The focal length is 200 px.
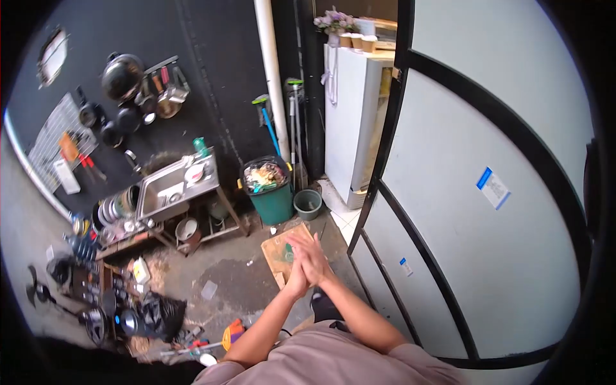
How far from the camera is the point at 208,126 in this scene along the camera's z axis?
1355 millimetres

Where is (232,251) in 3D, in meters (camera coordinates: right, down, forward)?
(-0.600, 0.572, 1.670)

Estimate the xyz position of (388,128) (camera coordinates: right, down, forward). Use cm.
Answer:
(32.5, -22.0, 63.6)

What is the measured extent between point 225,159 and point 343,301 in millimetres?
1513

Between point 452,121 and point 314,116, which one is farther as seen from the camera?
point 314,116

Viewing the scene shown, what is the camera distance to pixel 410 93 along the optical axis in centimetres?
47.3

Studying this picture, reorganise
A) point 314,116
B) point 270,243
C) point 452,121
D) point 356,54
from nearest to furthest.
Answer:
point 452,121 < point 356,54 < point 314,116 < point 270,243

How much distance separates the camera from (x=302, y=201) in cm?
183.9

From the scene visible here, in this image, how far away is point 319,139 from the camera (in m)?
1.678

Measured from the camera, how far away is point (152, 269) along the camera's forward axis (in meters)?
1.504

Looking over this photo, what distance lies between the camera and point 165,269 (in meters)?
1.536

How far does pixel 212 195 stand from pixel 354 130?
1233 mm

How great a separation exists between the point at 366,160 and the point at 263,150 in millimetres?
862

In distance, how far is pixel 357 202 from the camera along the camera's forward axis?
1.643 meters

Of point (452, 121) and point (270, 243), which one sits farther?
point (270, 243)

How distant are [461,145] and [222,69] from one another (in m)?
1.409

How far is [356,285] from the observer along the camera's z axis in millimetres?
1347

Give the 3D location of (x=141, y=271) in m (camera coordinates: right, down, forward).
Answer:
(-1.622, 0.851, 1.421)

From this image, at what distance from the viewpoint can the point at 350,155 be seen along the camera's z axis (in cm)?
141.3

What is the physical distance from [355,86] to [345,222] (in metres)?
1.151

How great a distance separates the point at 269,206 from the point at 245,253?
48.7cm

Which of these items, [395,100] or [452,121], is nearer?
[452,121]

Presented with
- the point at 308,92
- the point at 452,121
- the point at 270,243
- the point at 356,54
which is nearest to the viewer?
the point at 452,121
